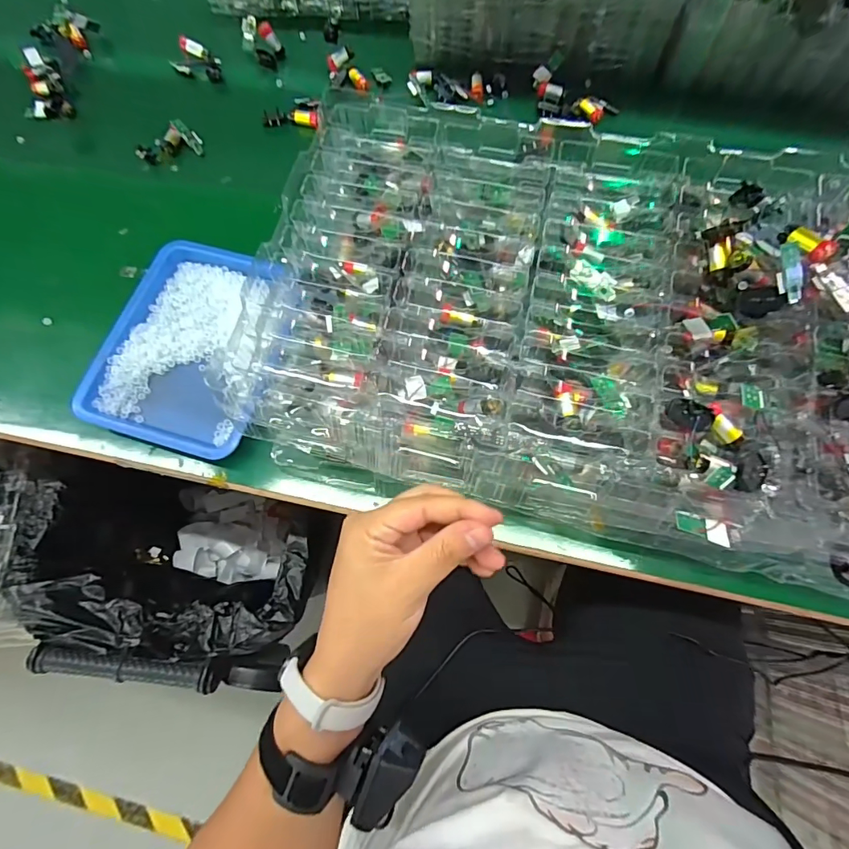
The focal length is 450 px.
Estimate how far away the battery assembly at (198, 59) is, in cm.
62.3
